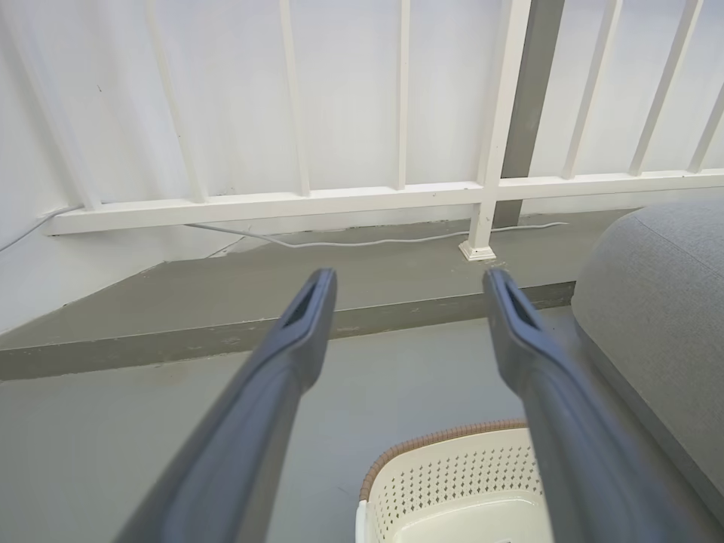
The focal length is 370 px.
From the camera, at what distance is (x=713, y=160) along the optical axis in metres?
0.90

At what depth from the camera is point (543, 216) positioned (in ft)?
3.38

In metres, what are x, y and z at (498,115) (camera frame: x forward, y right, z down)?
(0.676, 0.261, -0.300)

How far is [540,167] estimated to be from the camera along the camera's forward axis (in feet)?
3.23

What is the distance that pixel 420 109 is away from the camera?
881 millimetres

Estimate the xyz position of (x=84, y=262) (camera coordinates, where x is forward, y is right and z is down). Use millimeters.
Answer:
(750, -539, -19)

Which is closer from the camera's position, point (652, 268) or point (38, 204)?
point (652, 268)

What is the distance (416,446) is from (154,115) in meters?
0.77

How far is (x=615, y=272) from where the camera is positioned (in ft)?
1.72

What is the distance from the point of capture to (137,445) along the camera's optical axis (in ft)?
1.96

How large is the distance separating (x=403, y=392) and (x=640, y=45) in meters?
0.98

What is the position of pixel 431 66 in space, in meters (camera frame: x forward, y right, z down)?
(0.828, 0.162, -0.478)

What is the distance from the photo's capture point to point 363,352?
72.7cm

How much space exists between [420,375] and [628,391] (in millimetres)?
338

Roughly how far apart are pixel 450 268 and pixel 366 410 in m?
0.37

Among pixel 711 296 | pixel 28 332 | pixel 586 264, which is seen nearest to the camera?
pixel 711 296

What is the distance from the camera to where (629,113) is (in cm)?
89.5

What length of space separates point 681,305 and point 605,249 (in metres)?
0.15

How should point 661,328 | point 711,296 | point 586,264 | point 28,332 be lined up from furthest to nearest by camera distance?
point 28,332, point 586,264, point 661,328, point 711,296

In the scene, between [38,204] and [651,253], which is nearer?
[651,253]

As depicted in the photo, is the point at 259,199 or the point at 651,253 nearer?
the point at 651,253

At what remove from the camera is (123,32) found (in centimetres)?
64.4

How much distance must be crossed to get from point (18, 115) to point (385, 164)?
696mm
